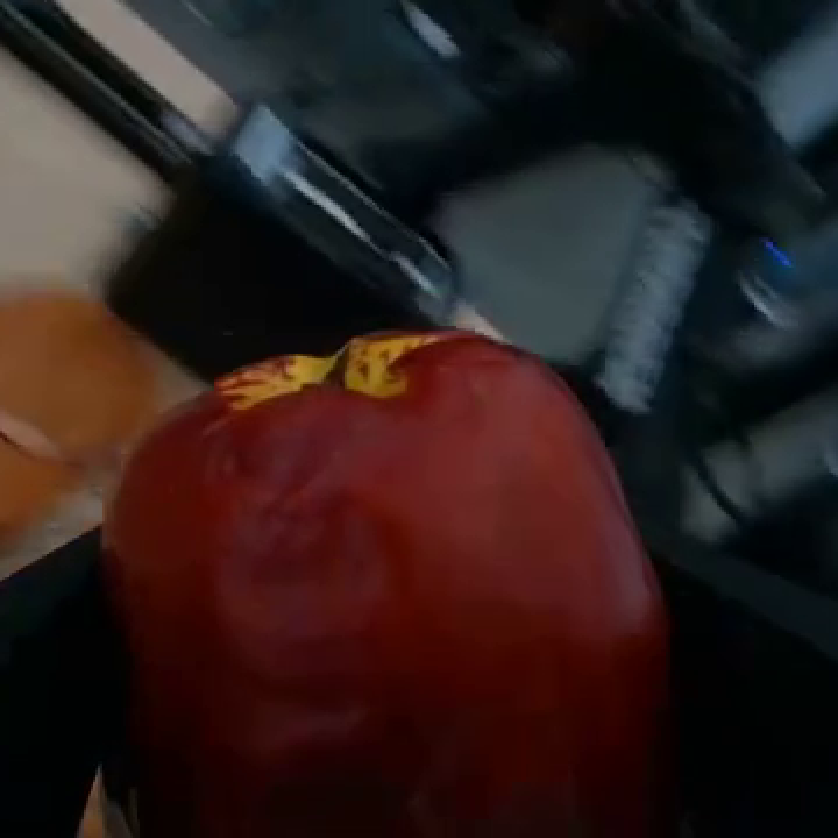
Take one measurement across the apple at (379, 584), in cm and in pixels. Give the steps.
Real size ≈ 6.1 cm
Edges: (110, 584), (657, 584)
Apparent size = 657 − 110 = 547 px
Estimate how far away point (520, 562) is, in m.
0.075
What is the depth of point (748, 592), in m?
0.079
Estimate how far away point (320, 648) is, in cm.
7.3
